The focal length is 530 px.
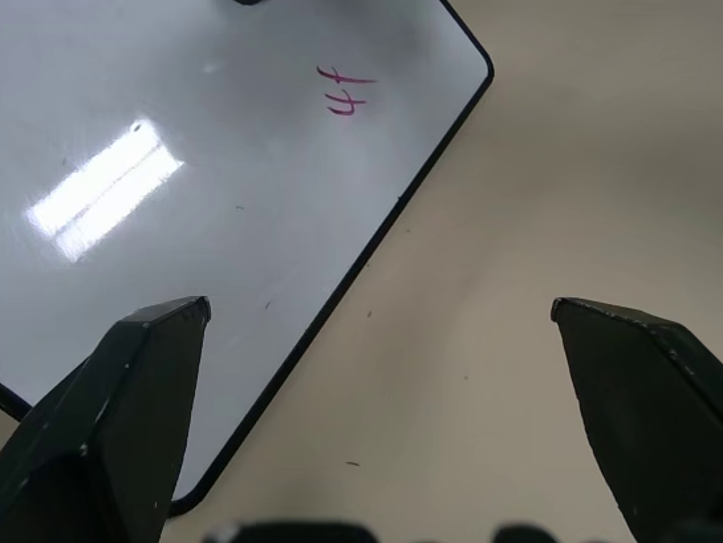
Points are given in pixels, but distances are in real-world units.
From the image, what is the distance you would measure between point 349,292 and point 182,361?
10.6 centimetres

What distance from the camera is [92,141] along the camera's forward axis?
0.142 metres

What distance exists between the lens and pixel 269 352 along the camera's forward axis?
163 millimetres

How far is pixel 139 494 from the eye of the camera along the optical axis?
0.067m

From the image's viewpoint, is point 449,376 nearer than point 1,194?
No

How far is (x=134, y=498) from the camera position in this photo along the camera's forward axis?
0.215 ft

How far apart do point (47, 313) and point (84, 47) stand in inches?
3.05

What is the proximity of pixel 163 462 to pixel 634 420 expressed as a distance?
0.071 m

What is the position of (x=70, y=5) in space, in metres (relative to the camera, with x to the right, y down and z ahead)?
(-0.083, -0.076, 0.144)

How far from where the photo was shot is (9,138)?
13.0cm

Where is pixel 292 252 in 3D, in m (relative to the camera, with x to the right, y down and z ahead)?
(-0.023, -0.006, 0.175)

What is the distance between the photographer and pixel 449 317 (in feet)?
0.646

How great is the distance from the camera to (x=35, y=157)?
0.435ft

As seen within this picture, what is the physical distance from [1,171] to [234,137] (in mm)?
67

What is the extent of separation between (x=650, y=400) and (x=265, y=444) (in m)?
0.113

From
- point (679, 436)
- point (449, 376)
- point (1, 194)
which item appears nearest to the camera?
point (679, 436)

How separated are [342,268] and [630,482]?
0.124m

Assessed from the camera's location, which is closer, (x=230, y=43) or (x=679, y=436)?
(x=679, y=436)

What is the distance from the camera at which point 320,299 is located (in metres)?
0.179

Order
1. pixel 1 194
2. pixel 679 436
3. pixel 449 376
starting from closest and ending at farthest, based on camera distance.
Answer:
pixel 679 436 < pixel 1 194 < pixel 449 376

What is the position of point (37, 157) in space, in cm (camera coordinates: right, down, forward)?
(-8.5, -3.0, 13.3)

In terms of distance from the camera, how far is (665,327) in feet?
0.255
